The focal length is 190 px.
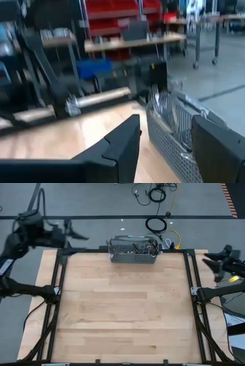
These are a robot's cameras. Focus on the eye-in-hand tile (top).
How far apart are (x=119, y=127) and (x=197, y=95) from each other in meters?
2.897

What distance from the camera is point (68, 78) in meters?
3.017

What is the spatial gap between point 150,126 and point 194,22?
3538mm

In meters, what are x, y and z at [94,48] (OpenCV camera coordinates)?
(-0.457, -0.726, 3.256)

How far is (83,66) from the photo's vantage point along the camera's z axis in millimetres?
2999

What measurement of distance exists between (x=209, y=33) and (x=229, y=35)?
1.599 meters

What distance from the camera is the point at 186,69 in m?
3.895

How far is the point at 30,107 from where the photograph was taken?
2.743 metres

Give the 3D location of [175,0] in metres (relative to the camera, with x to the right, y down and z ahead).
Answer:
(1.331, -2.312, 4.610)

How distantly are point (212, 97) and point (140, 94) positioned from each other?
2034 millimetres

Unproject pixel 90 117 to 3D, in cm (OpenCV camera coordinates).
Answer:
(-14.3, 12.2, 91.4)

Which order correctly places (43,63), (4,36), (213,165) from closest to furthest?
(213,165) → (43,63) → (4,36)

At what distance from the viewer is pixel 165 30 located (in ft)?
13.272

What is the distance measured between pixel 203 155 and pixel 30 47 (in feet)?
2.856

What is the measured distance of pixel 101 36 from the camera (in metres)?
3.690

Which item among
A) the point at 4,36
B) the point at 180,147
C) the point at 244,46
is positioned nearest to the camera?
the point at 180,147

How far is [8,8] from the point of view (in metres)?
3.573

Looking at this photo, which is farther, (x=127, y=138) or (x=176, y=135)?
(x=176, y=135)

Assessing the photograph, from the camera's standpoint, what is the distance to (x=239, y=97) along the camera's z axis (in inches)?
100.28

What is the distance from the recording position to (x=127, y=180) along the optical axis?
2.89 inches

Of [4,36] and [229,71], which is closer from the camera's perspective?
[4,36]

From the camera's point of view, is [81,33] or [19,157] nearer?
[19,157]

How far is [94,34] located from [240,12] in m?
4.405
